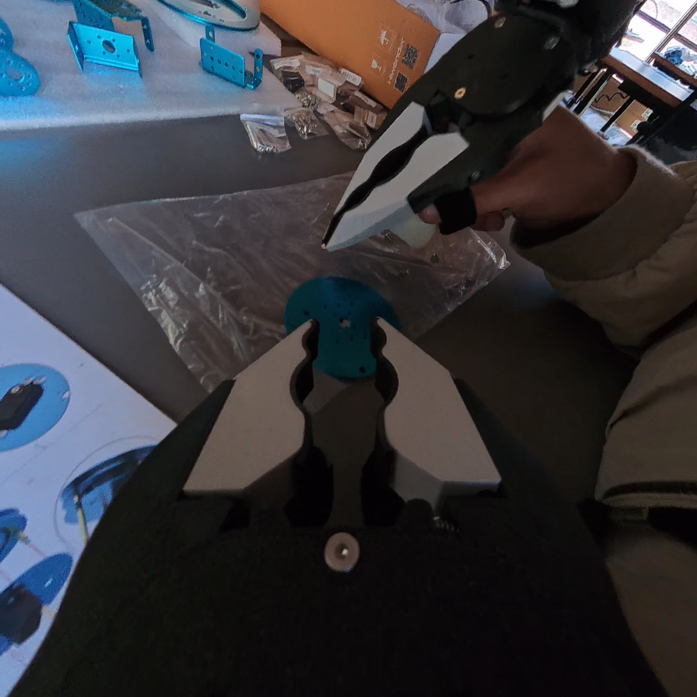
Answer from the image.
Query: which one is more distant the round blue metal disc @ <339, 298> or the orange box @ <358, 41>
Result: the orange box
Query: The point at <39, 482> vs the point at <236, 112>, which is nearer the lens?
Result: the point at <39, 482>
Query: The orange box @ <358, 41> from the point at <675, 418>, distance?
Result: 499 mm
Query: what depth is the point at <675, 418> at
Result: 179 mm
